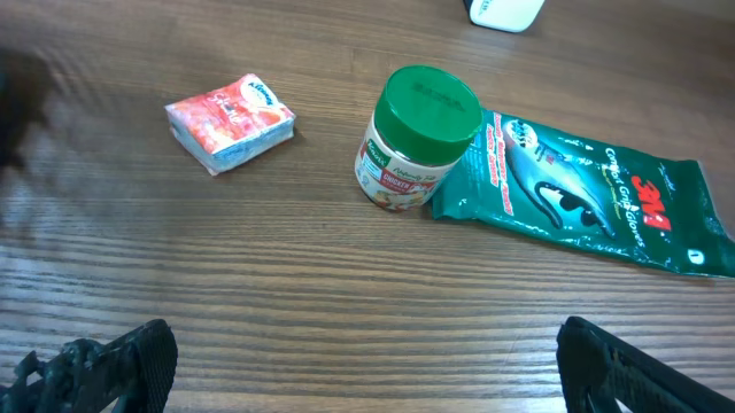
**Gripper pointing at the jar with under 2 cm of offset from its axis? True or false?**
False

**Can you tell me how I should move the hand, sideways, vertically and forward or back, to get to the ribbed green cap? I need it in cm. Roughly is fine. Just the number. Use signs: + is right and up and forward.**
4, 3, 16

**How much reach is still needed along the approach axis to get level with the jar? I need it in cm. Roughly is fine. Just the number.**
14

